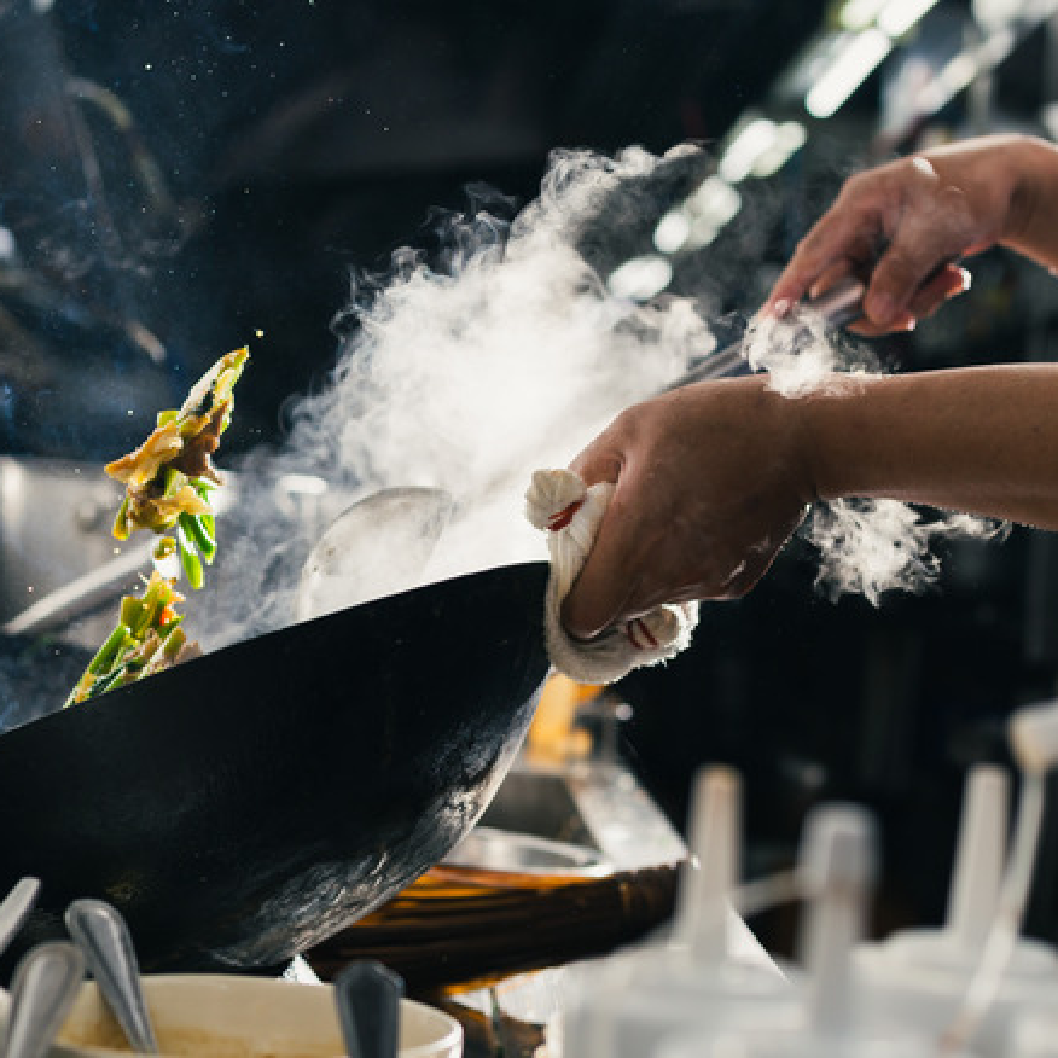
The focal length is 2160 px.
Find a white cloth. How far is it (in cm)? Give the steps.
Pixel: (566, 561)
Edges: (539, 472), (631, 670)
Size in pixels = √((631 - 539)² + (670 - 472)²) = 218 px
True size ≈ 10.2 cm
Depth = focal length × true size / size in pixels = 2160 × 10.2 / 218 = 101.1 cm
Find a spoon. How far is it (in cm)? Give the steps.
Pixel: (426, 513)
Edges: (295, 590), (861, 286)
Size in pixels = √((861 - 295)² + (590 - 286)²) = 642 px
True size ≈ 34.2 cm
Depth = focal length × true size / size in pixels = 2160 × 34.2 / 642 = 115.1 cm
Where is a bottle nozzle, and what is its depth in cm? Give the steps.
Pixel: (711, 865)
Edges: (701, 965), (721, 764)
Size in pixels = √((721 - 701)² + (965 - 764)²) = 202 px
True size ≈ 6.1 cm
Depth = focal length × true size / size in pixels = 2160 × 6.1 / 202 = 65.2 cm
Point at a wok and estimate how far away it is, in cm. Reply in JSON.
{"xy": [179, 795], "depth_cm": 91.7}
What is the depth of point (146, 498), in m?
1.133
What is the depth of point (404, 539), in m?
1.148
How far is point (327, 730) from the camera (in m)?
0.924
